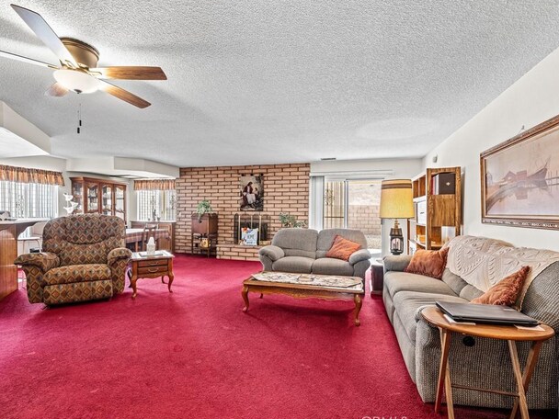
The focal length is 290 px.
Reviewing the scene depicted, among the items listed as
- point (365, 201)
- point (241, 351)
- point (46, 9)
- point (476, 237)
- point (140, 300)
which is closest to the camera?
point (46, 9)

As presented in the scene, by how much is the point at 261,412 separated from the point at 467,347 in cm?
120

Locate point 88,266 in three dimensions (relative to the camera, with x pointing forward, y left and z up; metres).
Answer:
(3.49, 2.32, -0.69)

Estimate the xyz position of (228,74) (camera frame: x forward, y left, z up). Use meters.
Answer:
(2.28, 0.41, 1.07)

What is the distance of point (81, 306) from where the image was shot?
3.32 metres

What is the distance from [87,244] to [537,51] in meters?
4.94

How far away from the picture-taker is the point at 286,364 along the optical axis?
2.10 meters

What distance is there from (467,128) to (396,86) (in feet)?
5.04

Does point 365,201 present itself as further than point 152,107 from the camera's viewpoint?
Yes

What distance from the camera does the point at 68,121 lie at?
3565 millimetres

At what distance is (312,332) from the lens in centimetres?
265

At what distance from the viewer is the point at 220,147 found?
491 centimetres

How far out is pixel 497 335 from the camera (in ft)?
4.15

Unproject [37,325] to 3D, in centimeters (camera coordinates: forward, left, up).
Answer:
(276, 234, -112)

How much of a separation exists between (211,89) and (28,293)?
9.99ft

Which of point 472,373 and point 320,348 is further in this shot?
point 320,348

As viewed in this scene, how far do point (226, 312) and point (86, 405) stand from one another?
157 cm

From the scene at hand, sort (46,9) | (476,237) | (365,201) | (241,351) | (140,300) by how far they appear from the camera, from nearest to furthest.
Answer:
(46,9), (241,351), (476,237), (140,300), (365,201)

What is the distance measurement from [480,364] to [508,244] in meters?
1.31

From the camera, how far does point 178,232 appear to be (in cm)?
745

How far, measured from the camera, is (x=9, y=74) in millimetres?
2309

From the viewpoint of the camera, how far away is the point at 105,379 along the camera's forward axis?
6.24 ft
